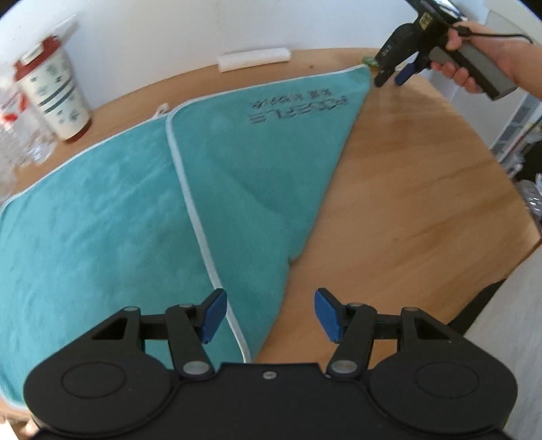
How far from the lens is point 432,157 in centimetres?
27.9

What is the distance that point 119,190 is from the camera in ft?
0.85

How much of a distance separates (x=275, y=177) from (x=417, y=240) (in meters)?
0.16

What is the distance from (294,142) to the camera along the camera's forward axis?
0.28 m

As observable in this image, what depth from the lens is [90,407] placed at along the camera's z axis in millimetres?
35

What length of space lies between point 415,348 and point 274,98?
0.34 metres

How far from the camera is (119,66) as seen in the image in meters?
0.30

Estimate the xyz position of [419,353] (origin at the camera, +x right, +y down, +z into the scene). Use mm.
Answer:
(44, 36, 59)

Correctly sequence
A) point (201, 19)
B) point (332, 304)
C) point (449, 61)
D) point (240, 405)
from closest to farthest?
1. point (240, 405)
2. point (332, 304)
3. point (449, 61)
4. point (201, 19)

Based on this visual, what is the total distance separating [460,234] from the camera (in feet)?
0.76

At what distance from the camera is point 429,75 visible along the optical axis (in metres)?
0.50

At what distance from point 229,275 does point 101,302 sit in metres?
0.14

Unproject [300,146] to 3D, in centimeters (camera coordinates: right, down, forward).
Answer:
(3.3, -9.8, 28.0)

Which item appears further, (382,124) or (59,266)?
(382,124)

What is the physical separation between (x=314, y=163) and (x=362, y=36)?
1.231ft

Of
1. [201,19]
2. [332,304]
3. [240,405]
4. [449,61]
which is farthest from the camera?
[201,19]

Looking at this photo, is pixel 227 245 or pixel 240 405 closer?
pixel 240 405

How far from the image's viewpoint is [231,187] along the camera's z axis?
0.26 m

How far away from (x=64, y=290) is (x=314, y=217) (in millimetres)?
286

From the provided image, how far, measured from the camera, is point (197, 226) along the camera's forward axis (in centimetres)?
23.7

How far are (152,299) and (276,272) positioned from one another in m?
0.12

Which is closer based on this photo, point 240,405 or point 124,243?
point 240,405

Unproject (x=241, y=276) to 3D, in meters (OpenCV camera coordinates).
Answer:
(-0.027, 0.039, 0.217)
